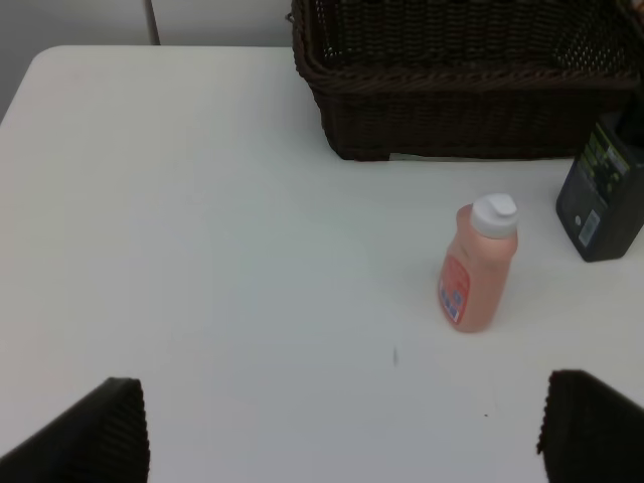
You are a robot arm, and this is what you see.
1. Let me check the distance from the surface at (297, 169) to the pink bottle seen at (478, 266). Tell me briefly.
Around 21.8 centimeters, point to point.
2. For the dark bottle seen at (601, 192) and the pink bottle seen at (478, 266), how much farther from the camera is the first? Tell me briefly.
Approximately 6.1 centimeters.
3. distance the dark bottle seen at (601, 192) and the surface at (497, 420)
Tell me briefly.
Looks like 18.3 centimeters.
4. Say the depth of the surface at (360, 336). Tell me briefly.
The camera is 43.8 centimeters from the surface at (360, 336).
5. Depth reading at the surface at (573, 175)? Tell me briefly.
48.5 centimeters from the camera.
